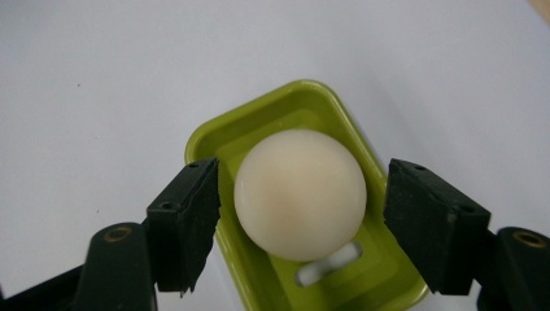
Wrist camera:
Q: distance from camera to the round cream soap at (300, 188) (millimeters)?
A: around 131mm
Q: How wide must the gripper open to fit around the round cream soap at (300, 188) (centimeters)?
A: around 6.3cm
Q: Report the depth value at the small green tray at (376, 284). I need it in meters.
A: around 0.146m
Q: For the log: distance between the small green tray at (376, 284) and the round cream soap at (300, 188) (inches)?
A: around 2.7in
